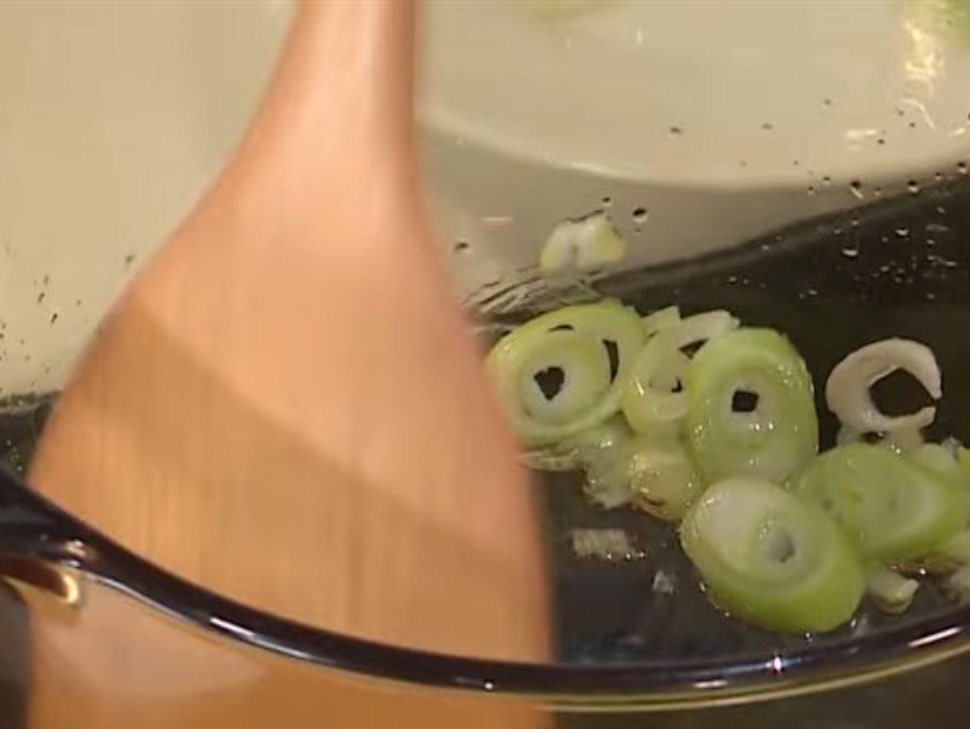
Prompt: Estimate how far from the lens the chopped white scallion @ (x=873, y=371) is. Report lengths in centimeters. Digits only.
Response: 46.9

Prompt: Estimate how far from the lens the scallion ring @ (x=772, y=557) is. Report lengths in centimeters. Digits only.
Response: 44.0

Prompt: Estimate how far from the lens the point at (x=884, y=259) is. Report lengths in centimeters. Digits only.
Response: 47.4

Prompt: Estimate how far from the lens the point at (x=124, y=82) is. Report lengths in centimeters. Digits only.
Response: 44.7

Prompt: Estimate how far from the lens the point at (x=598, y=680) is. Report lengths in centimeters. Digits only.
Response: 30.3

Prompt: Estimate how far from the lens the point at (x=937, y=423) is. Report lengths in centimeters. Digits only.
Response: 46.6

